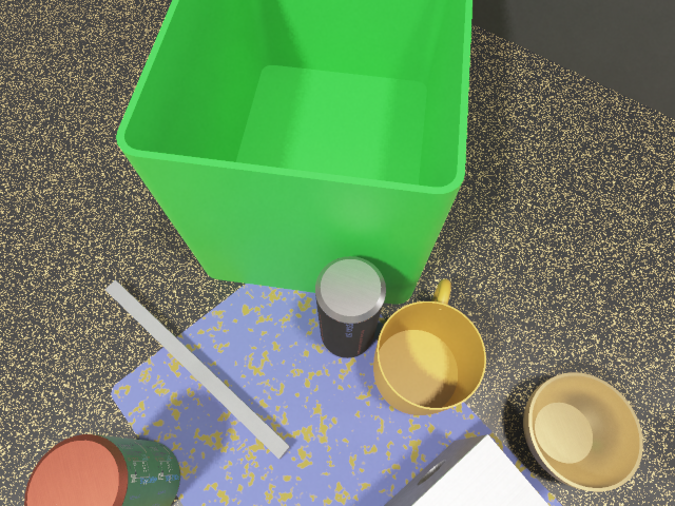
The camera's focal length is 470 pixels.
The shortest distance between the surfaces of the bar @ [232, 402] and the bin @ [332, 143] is 66 mm.
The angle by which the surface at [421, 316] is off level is 88 deg.
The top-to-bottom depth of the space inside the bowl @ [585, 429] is 41 mm.
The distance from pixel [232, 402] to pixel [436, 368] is 194 mm.
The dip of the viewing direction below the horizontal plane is 66 deg.
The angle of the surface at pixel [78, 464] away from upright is 90 deg.
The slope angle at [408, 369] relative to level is 0 deg.
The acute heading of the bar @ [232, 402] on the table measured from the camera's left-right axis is 40 deg.
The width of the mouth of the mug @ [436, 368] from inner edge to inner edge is 85 mm.
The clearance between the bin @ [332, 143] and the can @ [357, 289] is 10 mm.
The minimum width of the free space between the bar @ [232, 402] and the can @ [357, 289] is 88 mm.
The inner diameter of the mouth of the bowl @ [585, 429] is 87 mm.
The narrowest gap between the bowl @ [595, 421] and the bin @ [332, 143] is 138 mm.
